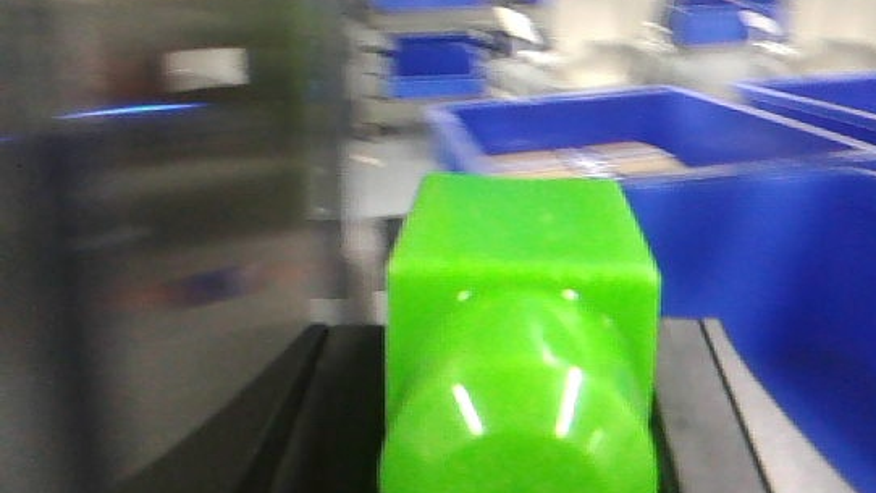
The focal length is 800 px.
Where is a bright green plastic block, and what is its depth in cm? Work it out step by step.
Pixel: (518, 282)
Edge pixels: (386, 371), (654, 373)
Span in pixels = sqrt((654 - 386)^2 + (373 - 371)^2) = 268 px
Real span: about 3.2 cm
Distance = focal length * real span / span in pixels = 800 * 3.2 / 268 = 9.6 cm
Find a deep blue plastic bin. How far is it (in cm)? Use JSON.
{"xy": [857, 330], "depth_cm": 64.3}
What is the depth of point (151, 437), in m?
0.193
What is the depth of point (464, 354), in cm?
8.5
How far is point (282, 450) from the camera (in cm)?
9.0
